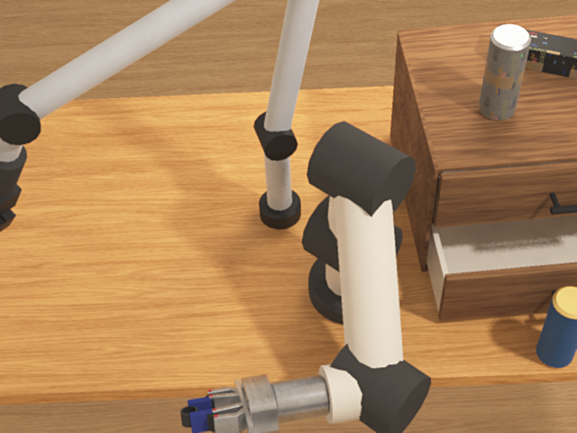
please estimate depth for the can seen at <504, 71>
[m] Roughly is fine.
approximately 1.2 m
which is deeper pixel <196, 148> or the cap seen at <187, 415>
pixel <196, 148>
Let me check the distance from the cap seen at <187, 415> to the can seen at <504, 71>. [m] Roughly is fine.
approximately 0.6 m
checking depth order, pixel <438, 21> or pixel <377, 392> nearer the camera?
pixel <377, 392>
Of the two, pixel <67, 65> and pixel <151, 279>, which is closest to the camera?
pixel <67, 65>
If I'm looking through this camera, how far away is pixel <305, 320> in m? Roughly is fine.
approximately 1.3 m
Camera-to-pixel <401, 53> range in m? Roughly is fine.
approximately 1.4 m
